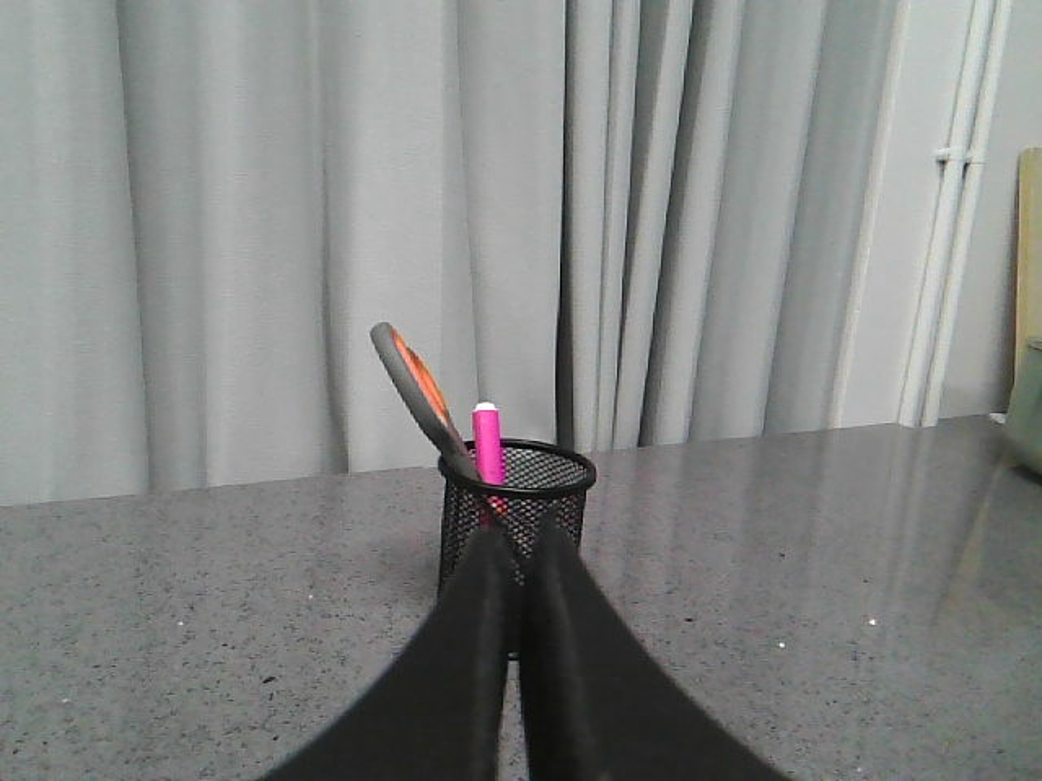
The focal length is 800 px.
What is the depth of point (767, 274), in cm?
89.2
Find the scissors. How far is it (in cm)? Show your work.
Location: (411, 375)
Edge pixels: (379, 324), (472, 479)
Span in the image = sqrt((472 - 379)^2 + (479 - 324)^2) = 181 px
Actual span: about 9.9 cm
Distance from the camera = focal length * actual span / span in the image = 800 * 9.9 / 181 = 43.8 cm
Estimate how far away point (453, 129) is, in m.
0.65
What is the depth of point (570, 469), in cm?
46.8
